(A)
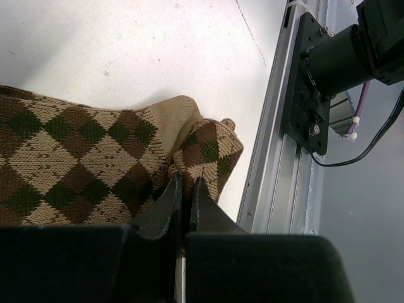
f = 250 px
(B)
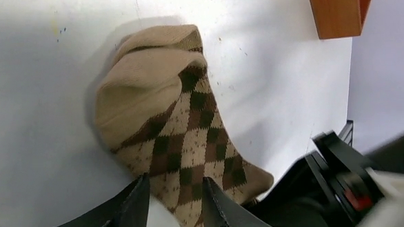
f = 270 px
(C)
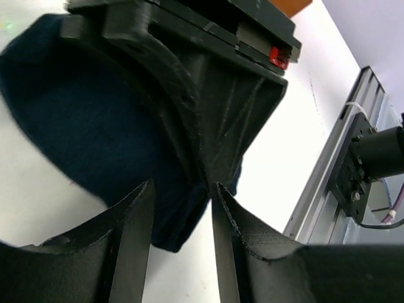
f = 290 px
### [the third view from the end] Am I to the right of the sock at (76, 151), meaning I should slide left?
Yes.

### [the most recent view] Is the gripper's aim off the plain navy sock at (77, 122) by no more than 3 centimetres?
No.

